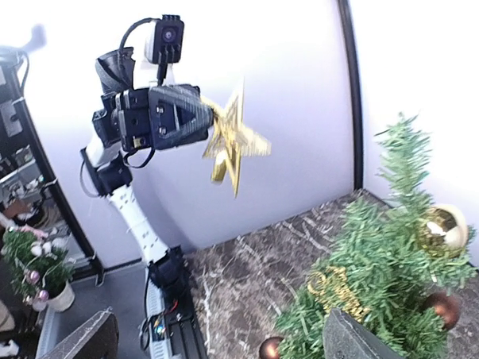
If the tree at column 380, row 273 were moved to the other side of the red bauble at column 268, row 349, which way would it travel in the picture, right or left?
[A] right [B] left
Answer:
B
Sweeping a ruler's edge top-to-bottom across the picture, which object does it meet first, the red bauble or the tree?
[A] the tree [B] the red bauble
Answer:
A
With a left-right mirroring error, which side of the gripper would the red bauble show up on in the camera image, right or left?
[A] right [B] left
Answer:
B
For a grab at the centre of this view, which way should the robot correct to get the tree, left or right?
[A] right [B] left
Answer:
A
